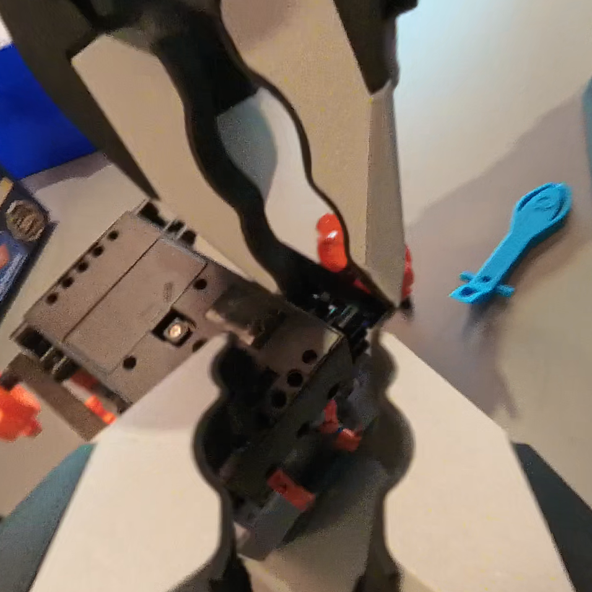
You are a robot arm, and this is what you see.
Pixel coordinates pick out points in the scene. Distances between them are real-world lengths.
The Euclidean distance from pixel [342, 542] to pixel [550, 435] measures 10.3 cm.
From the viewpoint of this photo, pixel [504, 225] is 28.8 cm away.
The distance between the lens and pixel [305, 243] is 33.4 cm.
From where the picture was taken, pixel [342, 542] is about 20.7 cm away.
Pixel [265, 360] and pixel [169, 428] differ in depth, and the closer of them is pixel [169, 428].
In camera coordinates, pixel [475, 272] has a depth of 27.4 cm.
